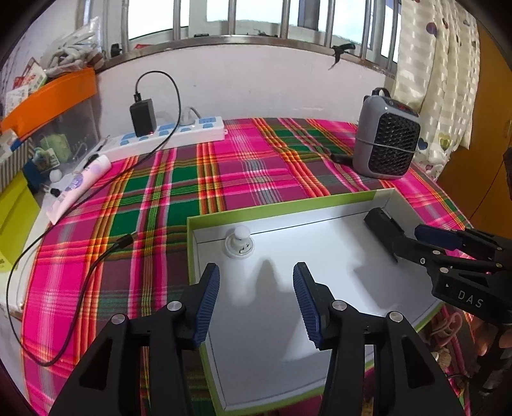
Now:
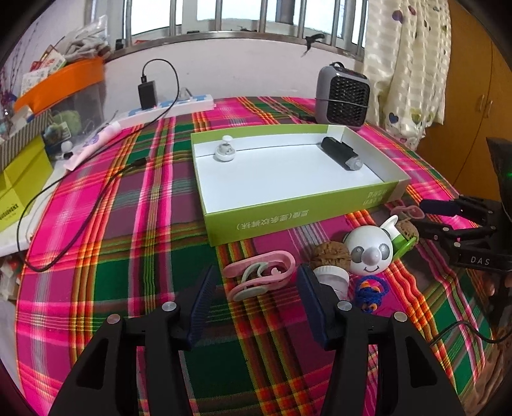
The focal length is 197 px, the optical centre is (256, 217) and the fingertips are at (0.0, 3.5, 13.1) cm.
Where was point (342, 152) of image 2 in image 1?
[387, 228]
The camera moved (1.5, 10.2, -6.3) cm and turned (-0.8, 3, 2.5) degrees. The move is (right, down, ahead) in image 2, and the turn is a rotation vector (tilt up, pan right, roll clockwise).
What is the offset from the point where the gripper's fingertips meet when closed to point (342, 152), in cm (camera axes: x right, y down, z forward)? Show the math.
In image 1: (387, 228)
Lens distortion: too large to triangulate
Estimated depth: about 24.1 cm
Right of the camera: about 11.9 cm
Down from the camera: about -9.0 cm
Offset = (right, down, depth) - fingertips = (11.9, -9.0, 24.1) - (0.0, 3.5, 13.1) = (11.9, -12.5, 11.0) cm
Between the fingers? no
